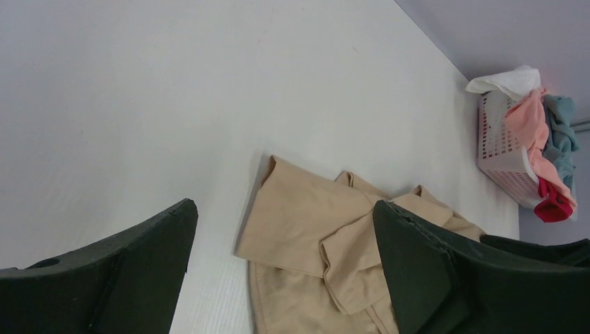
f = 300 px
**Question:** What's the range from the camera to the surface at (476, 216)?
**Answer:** Around 63.5 cm.

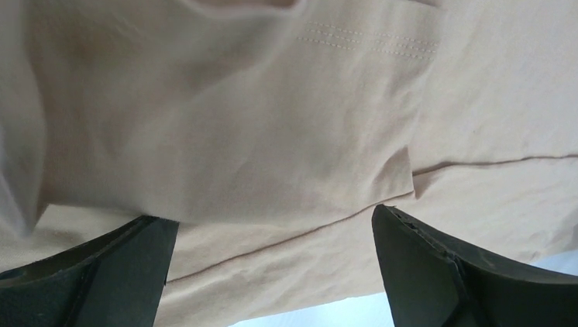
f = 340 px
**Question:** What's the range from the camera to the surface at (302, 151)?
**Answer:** Around 15.6 cm.

